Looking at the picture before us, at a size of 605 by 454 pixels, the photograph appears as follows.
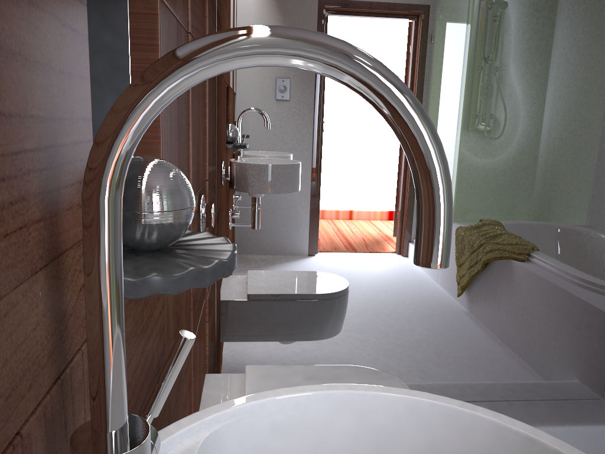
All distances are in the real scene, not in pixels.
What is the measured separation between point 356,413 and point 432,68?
54.1 inches

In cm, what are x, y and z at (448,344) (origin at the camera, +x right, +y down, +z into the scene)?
(52, 42, 185)

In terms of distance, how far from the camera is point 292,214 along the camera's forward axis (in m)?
1.70

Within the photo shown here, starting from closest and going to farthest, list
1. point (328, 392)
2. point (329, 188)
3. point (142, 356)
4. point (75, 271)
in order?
point (75, 271) → point (328, 392) → point (142, 356) → point (329, 188)

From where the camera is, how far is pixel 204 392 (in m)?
1.37

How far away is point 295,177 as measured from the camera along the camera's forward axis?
168 centimetres

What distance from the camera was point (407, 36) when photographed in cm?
162

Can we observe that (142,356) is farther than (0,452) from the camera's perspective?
Yes

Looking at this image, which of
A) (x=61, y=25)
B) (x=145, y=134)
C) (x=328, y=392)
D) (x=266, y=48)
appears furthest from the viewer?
(x=145, y=134)

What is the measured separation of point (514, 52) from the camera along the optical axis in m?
1.66

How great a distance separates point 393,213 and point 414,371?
22.9 inches

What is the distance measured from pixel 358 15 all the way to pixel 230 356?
118 centimetres

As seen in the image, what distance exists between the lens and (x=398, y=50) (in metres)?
1.63

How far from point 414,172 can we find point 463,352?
1.74m

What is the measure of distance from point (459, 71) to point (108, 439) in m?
1.62

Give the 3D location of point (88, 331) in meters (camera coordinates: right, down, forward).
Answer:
(-0.11, 0.05, 0.27)

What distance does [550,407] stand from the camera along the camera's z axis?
1905 millimetres

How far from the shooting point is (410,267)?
5.84 ft

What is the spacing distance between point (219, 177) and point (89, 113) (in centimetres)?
127

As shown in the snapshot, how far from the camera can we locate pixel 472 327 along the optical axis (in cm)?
185

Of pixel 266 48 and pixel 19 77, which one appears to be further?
pixel 19 77

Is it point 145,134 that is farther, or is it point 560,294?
point 560,294

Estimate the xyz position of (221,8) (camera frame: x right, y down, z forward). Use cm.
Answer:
(-24, -65, 155)
